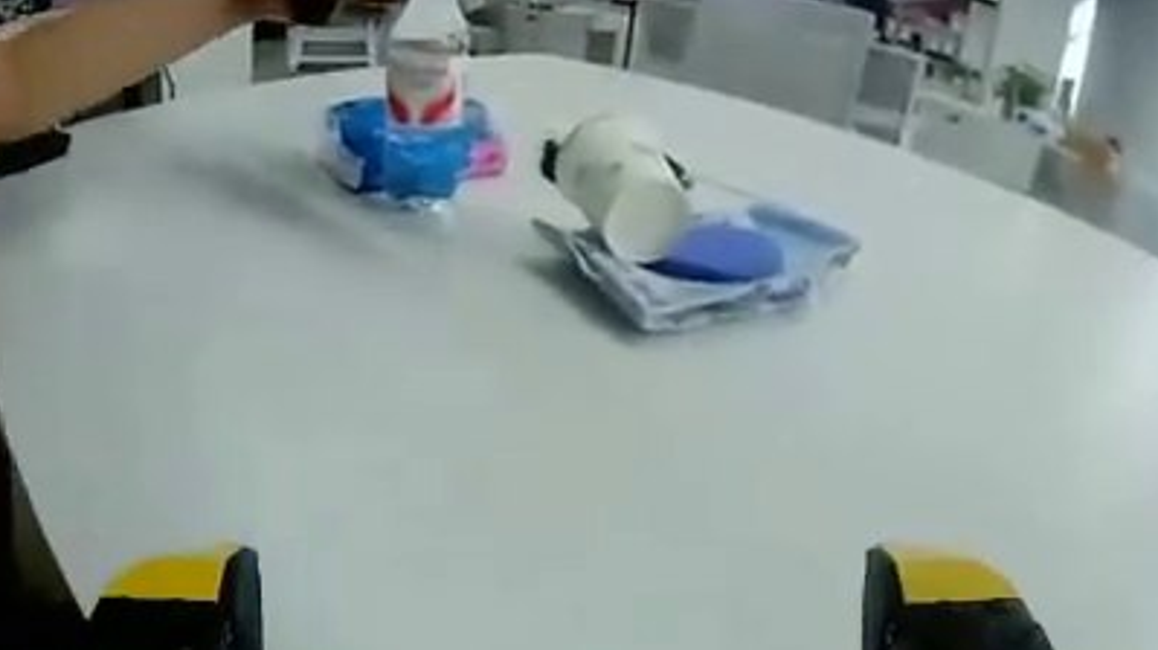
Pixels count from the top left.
The real width of the white cup at pixel [613, 172] is roughly 5.8 centimeters.
Seen from the camera, the white cup at pixel [613, 172] lies at a depth of 34.5 centimeters.
